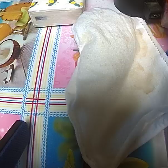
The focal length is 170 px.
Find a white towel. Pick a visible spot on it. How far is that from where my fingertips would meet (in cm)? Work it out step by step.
Where the fingertips would meet: at (101, 116), depth ≈ 13.1 cm
White towel: at (119, 80), depth ≈ 10.9 cm
Ahead = object depth - fingertip depth = 10.9 - 13.1 = -2.2 cm
Right of the fingertips ≈ 1.2 cm
Down from the fingertips ≈ -3.0 cm
Distance = sqrt(ahead^2 + right^2 + down^2) = sqrt((-2.2)^2 + 1.2^2 + (-3.0)^2) = 3.9 cm
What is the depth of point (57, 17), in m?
0.153
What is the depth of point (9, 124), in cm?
11.1
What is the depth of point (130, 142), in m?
0.101
